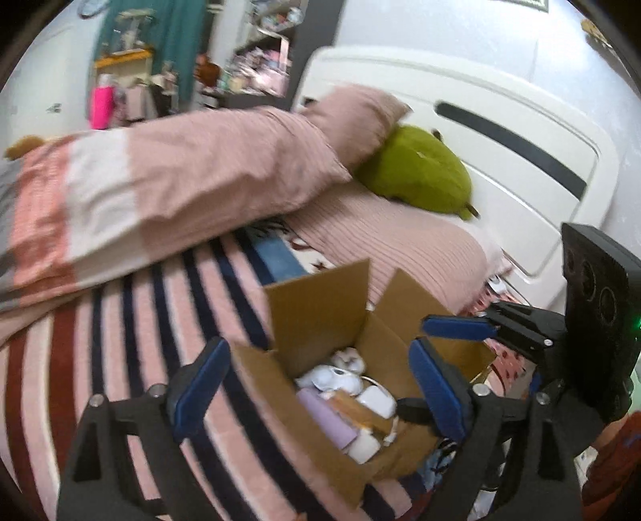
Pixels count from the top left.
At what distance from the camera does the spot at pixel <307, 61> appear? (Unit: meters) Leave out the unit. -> 1.032
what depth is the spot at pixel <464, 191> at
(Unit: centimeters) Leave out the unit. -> 53.2
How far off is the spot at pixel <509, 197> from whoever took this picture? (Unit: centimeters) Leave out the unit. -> 50.0
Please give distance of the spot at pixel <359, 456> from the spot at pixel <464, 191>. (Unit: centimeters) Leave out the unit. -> 61.7
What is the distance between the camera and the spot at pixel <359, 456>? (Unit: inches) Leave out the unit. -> 9.0
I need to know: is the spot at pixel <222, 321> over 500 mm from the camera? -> no
